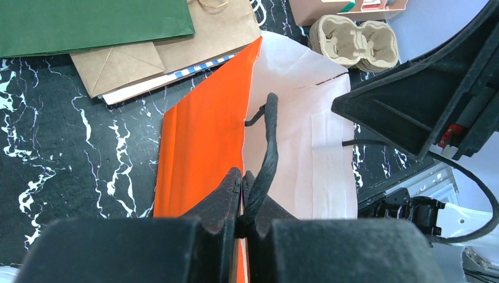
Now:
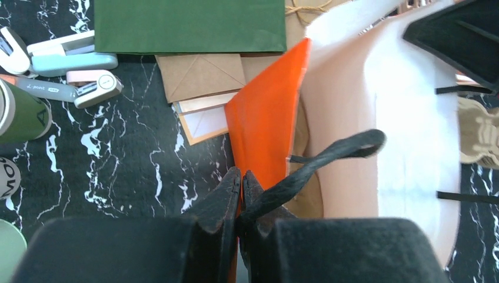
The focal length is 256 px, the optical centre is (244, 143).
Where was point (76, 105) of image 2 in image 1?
out of view
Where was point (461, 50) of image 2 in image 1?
moved
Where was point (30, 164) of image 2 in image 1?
out of view
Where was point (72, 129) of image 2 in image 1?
out of view
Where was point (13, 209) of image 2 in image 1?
out of view
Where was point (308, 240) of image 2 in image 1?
on the gripper
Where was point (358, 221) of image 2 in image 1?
on the gripper
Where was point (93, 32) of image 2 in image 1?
out of view
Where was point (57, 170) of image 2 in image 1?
out of view
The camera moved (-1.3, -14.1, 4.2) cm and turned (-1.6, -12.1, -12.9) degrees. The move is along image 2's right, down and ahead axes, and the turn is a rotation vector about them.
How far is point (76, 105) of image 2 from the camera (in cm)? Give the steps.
In image 1: out of view, so can't triangulate
Depth ≈ 34.6 cm
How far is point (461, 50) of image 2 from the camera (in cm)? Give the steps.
In image 1: it moved, so can't triangulate
Depth ≈ 17.0 cm
